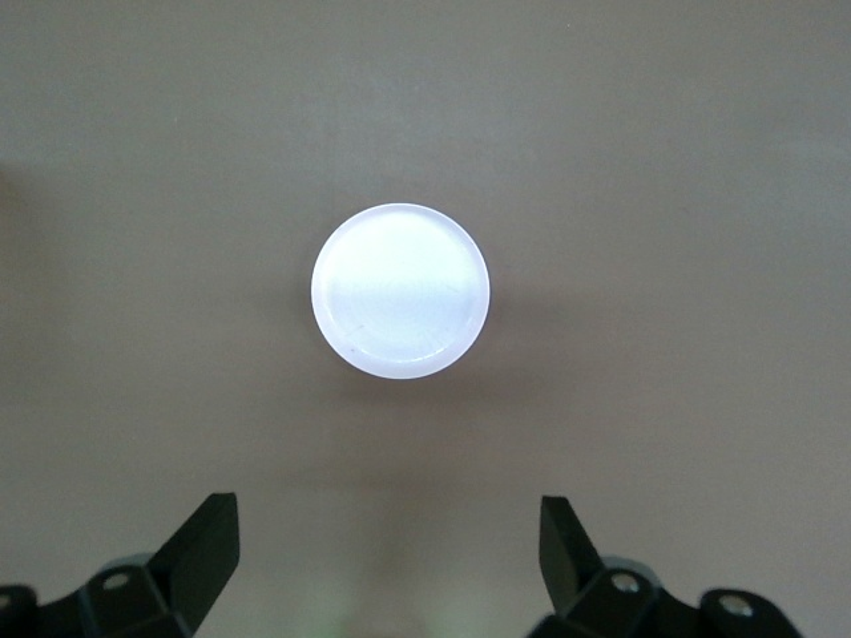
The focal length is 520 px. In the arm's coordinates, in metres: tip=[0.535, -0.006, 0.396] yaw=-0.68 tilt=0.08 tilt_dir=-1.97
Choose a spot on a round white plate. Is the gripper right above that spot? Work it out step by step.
Round white plate: pixel (400, 289)
Where the gripper would land: (406, 307)
Error right in the picture: about -0.006 m
Error up in the picture: about 0.020 m
Picture right, in the arm's axes = (cos(yaw), sin(yaw)) = (cos(-0.68), sin(-0.68)) = (0.778, -0.629)
Picture up, in the arm's axes = (-sin(yaw), cos(yaw)) = (0.629, 0.778)
Move = error right * picture right + error up * picture up = -0.006 * (0.778, -0.629) + 0.020 * (0.629, 0.778) = (0.008, 0.019) m
Goal = tip + move = (0.535, -0.006) + (0.008, 0.019) = (0.543, 0.013) m
Length of the move = sqrt(0.008^2 + 0.019^2) = 0.021 m
Lined up (within 0.02 m)? 0.021 >= 0.02, so no
